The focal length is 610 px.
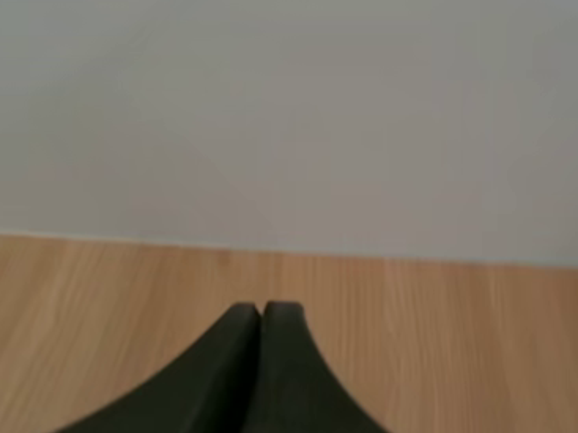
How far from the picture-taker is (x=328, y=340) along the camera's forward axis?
45.2 centimetres

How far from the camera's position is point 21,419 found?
1.362ft

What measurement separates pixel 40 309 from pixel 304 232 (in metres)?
0.21

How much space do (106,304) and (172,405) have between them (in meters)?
0.43

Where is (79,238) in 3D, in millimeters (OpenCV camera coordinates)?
(-175, 18, 531)

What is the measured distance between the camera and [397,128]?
0.41 m

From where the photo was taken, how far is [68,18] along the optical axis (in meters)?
0.38

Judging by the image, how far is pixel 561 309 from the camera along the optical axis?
0.46m

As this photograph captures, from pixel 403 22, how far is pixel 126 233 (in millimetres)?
292

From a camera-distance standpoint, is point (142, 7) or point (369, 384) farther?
point (369, 384)

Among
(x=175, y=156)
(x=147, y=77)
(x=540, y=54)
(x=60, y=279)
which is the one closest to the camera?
(x=540, y=54)

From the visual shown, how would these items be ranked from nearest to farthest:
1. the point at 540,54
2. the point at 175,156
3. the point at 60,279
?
1. the point at 540,54
2. the point at 175,156
3. the point at 60,279

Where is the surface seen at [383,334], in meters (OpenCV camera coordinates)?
(0.070, 0.086, 0.453)

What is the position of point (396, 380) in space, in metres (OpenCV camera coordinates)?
(0.074, 0.112, 0.425)

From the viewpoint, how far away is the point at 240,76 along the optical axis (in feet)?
1.30

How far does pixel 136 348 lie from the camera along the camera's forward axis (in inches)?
17.82

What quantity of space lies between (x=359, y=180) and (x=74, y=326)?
0.24 meters

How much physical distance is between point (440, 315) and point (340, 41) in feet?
0.73

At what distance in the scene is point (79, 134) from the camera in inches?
17.62

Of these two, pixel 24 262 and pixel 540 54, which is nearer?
pixel 540 54

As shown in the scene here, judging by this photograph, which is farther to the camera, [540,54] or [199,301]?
[199,301]

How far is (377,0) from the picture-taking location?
1.144 feet

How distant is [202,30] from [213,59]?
0.067 ft
